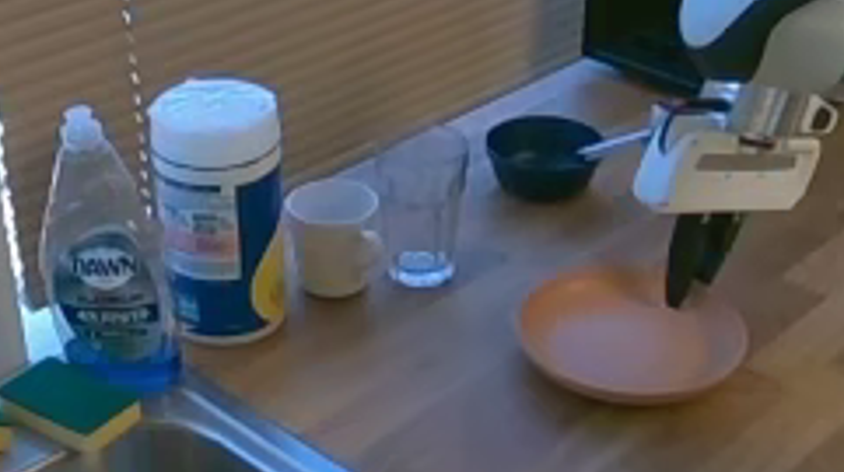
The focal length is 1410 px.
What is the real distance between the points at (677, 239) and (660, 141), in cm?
12.0
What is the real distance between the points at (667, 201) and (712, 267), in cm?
12.2
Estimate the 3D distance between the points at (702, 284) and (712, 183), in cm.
11.4
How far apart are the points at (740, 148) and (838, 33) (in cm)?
17.0
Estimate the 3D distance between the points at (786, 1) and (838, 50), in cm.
8.9
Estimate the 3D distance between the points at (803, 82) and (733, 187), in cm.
16.3
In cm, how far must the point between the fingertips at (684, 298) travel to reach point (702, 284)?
2.0
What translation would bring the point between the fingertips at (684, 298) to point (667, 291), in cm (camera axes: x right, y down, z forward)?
-1.8, -0.6, -0.9
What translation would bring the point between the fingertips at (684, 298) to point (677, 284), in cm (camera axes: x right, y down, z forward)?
-1.1, -1.3, -2.1
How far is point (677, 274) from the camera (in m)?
1.223
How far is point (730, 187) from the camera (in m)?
1.185
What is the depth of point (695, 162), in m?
1.147
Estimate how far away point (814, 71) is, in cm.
103.2
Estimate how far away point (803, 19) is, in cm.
101.0
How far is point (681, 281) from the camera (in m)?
1.222
